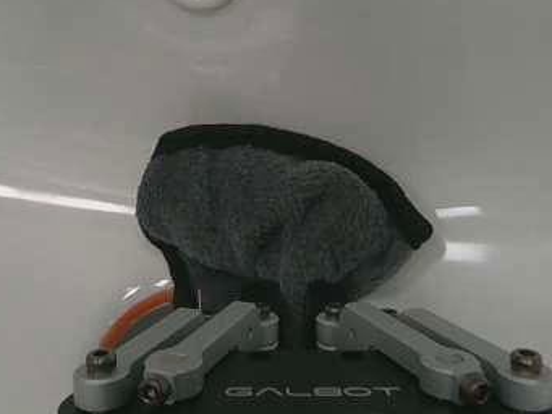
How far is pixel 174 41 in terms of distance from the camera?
0.699 ft

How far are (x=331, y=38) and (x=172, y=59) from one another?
0.188ft

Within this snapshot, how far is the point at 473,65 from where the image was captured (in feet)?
0.629

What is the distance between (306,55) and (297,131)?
0.084 ft

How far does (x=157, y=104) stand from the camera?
22.9 cm

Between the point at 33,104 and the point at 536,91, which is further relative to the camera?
the point at 33,104

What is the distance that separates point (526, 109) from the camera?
0.199 meters

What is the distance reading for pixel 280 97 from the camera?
213 mm

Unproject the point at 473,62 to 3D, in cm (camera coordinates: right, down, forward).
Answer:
(6.0, -4.4, 19.1)

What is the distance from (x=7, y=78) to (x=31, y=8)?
0.035 metres

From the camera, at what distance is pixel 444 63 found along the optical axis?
19.3cm

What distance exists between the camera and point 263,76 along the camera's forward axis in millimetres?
211

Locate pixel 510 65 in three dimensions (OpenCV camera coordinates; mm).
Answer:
(71, -43, 189)

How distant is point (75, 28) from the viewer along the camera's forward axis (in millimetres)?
220

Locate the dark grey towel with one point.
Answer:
[276, 220]

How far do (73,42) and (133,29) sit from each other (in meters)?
0.026
